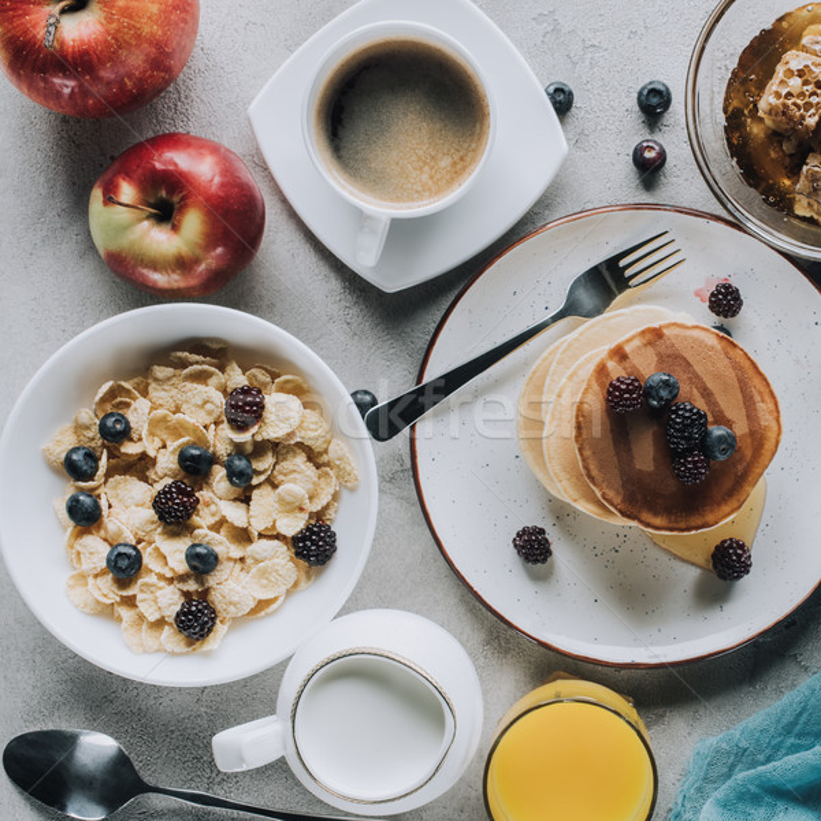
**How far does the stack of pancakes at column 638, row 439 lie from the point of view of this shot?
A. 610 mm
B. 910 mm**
A. 610 mm

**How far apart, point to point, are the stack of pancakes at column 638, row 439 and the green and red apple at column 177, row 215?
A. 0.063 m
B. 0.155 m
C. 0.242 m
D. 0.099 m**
C. 0.242 m

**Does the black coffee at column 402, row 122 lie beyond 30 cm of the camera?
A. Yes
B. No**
A. Yes

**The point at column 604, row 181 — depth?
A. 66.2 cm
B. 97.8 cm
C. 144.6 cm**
A. 66.2 cm

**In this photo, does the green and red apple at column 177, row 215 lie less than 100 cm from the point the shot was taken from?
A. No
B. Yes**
B. Yes

